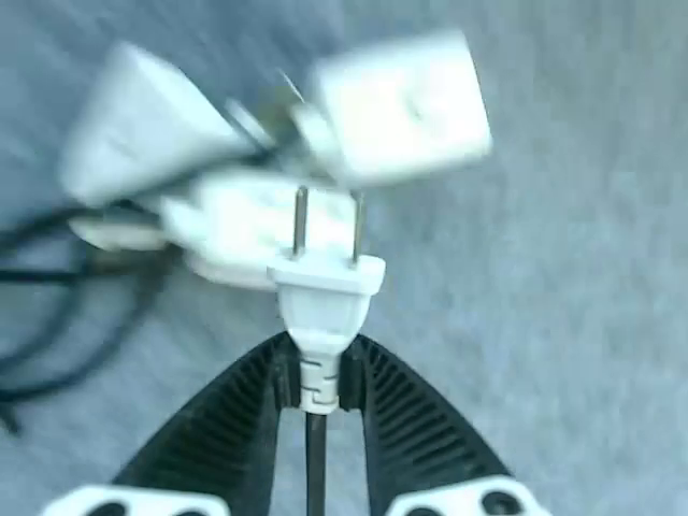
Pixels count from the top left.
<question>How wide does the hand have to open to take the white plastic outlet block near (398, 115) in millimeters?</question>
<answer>54 mm</answer>
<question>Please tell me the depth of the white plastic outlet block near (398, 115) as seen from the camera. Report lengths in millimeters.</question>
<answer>139 mm</answer>
